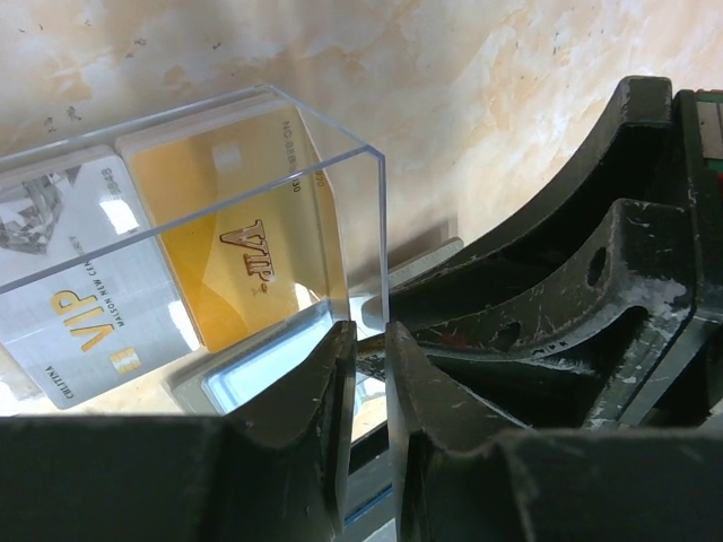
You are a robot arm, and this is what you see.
Looking through the camera, the point at (301, 176) is about sixteen centimetres away.
In this photo, of the point at (624, 148) and the point at (547, 198), the one closer to the camera is the point at (624, 148).
Seen from the camera, the point at (603, 363) lies at a depth of ten centimetres.
How much farther the point at (538, 139) is than the point at (623, 246) from the camera: nineteen centimetres.
The point at (538, 139) lies at a distance from the point at (603, 363) of about nineteen centimetres.
Seen from the camera, the point at (183, 367) lies at a depth of twenty-two centimetres.
